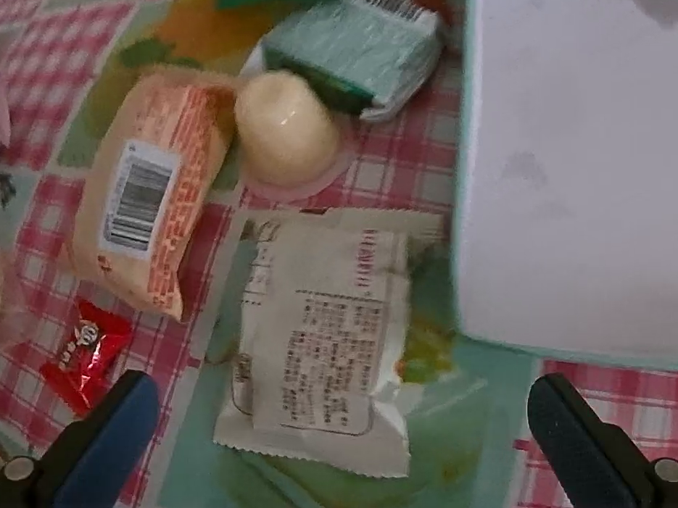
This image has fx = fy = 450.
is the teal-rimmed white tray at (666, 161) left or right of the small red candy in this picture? right
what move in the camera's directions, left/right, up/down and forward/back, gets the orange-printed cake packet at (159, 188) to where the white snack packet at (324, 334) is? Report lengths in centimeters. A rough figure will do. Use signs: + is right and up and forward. [6, -5, -1]
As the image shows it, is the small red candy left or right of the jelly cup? left
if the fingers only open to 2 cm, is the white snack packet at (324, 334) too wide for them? yep
